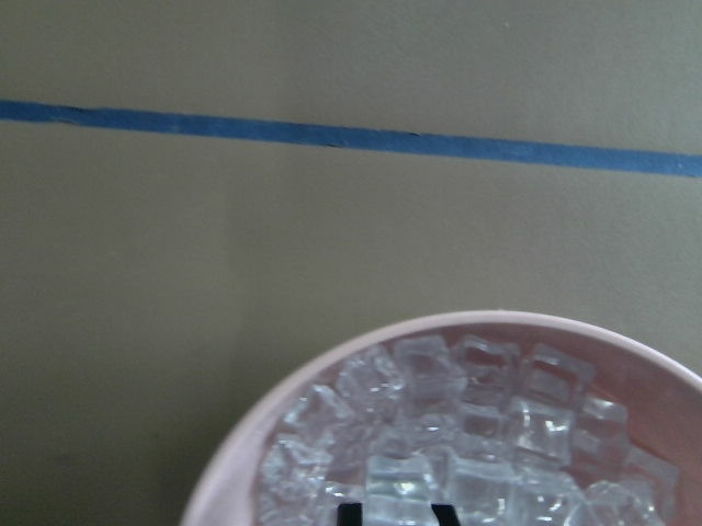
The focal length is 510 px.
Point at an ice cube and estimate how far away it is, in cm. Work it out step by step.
Pixel: (488, 364)
Opposite edges: (460, 367), (515, 378)
Size in the image = √((515 − 460)² + (378 − 367)²) = 56 px
Actual size ≈ 2.1 cm
Distance from the camera = focal length × actual size ÷ size in the image = 510 × 2.1 ÷ 56 = 19.1 cm
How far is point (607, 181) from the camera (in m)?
0.241
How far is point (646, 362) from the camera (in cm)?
15.7
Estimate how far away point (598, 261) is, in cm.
24.3
